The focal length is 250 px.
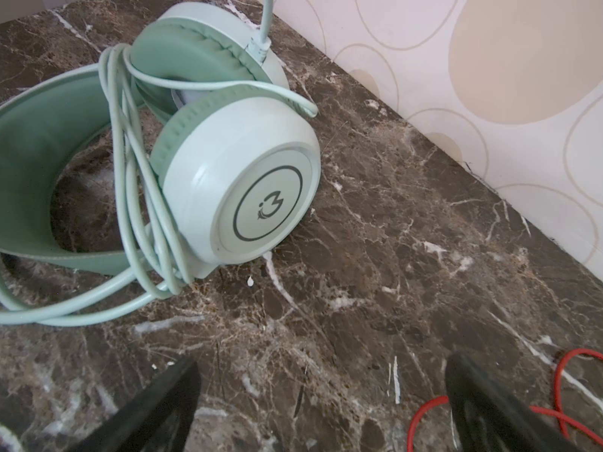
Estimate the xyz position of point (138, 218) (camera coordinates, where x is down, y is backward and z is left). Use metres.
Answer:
(-0.003, -0.122, 0.073)

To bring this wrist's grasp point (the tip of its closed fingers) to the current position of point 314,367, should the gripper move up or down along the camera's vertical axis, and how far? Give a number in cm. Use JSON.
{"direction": "down", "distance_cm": 3.9}

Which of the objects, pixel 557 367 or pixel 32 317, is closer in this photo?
pixel 32 317

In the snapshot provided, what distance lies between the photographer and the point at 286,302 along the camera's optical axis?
0.607ft

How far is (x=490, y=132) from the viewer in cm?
21.4

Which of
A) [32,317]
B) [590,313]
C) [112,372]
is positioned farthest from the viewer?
[590,313]

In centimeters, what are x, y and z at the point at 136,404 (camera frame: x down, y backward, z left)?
(4.5, -7.4, 4.4)

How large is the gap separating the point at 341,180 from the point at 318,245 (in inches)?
2.49

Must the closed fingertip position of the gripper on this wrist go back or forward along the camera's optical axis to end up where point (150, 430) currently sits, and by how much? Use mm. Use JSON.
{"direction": "back", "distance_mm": 21}

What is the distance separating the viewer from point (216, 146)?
0.117 meters

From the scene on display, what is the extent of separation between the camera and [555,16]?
14.8cm

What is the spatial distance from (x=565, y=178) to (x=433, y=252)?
122mm

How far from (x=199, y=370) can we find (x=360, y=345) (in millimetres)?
106

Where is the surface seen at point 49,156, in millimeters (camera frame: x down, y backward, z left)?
(-47, -199, 180)

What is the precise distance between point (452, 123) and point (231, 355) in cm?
26.7

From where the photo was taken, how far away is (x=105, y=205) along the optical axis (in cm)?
20.8

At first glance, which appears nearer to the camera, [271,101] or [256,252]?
[271,101]

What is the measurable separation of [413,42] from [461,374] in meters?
0.253

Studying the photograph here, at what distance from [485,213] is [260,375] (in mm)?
229

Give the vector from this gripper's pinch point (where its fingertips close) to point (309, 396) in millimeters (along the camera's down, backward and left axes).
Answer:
(53, -68, 2)

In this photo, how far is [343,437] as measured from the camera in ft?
0.511

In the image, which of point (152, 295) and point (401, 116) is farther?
point (401, 116)

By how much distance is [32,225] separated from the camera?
0.182m

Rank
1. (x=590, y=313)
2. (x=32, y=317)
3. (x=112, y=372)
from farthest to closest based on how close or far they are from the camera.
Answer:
(x=590, y=313) > (x=112, y=372) > (x=32, y=317)

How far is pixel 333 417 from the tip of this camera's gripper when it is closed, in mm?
91

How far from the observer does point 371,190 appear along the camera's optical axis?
225 mm

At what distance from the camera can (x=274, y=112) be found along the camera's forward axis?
12.8 cm
